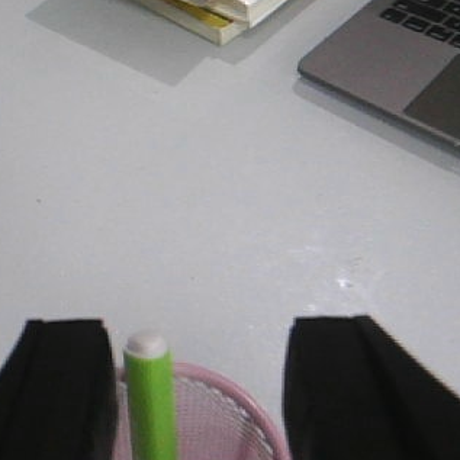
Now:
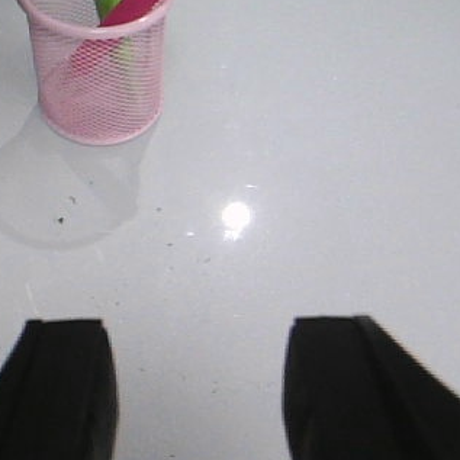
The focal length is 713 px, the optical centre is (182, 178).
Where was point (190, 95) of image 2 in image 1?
out of view
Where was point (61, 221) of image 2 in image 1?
out of view
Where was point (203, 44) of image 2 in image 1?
hidden
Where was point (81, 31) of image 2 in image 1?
out of view
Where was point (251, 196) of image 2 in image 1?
out of view
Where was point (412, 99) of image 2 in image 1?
out of view
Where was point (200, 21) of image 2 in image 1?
hidden
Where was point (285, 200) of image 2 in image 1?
out of view
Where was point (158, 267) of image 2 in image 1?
out of view
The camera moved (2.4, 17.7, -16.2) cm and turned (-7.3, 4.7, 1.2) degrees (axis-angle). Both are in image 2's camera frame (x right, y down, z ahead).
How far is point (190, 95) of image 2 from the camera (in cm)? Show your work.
Same point in image 1: out of view, so can't triangulate
Estimated depth ≈ 48.1 cm
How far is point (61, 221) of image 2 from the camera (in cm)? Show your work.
Same point in image 1: out of view, so can't triangulate
Estimated depth ≈ 41.7 cm
